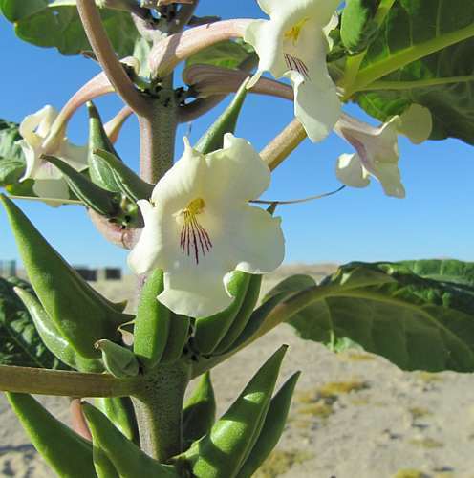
End to end, the flower petal located at [195, 293] spans about 1.6 centimeters.
In reality, the elongated green pod located at [151, 322] is 0.9 centimeters wide.
The real-world width of the white trumpet-shaped flower located at [208, 228] is close to 3.6 centimeters.
